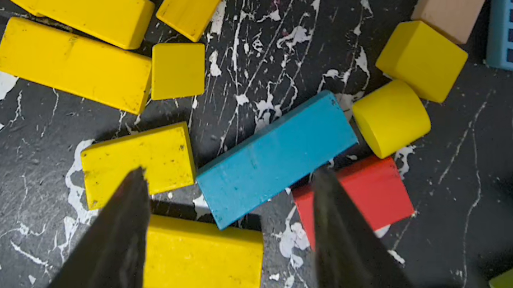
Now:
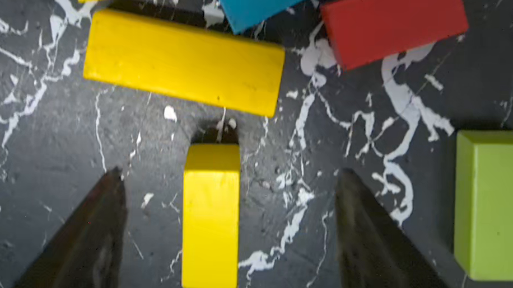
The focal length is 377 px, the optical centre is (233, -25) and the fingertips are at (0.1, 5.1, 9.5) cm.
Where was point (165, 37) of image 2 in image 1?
[163, 238]
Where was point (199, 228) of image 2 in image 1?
out of view
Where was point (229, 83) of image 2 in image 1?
[218, 277]
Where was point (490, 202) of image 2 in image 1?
out of view
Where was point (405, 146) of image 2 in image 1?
out of view
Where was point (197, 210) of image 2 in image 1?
out of view
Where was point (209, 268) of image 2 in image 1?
out of view
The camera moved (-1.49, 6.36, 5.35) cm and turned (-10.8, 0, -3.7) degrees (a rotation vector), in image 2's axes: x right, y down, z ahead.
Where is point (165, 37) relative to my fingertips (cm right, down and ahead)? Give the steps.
Match in image 1: (163, 238)
Lens distortion: small, but non-square pixels can throw off triangulation
Depth ≈ 17.3 cm
Right of the camera = (x − centre x) × depth / focal length = (165 − 233) × 17.3 / 377 = -3.1 cm
Down from the camera = (y − centre y) × depth / focal length = (37 − (-25)) × 17.3 / 377 = 2.8 cm
Offset = (right, down, depth) − fingertips = (-3.1, 2.8, 17.3) − (0.1, 5.1, 9.5) = (-3.2, -2.3, 7.8) cm
If I closed now, would that point be between the fingertips? no
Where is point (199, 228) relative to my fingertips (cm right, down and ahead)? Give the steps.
Match in image 1: out of view, so can't triangulate
Depth ≈ 16.4 cm
Right of the camera ≈ -1.4 cm
Down from the camera ≈ 10.3 cm
Offset = (right, down, depth) − fingertips = (-1.4, 10.3, 16.4) − (0.1, 5.1, 9.5) = (-1.5, 5.2, 6.9) cm
If I closed now, would that point be between the fingertips? no
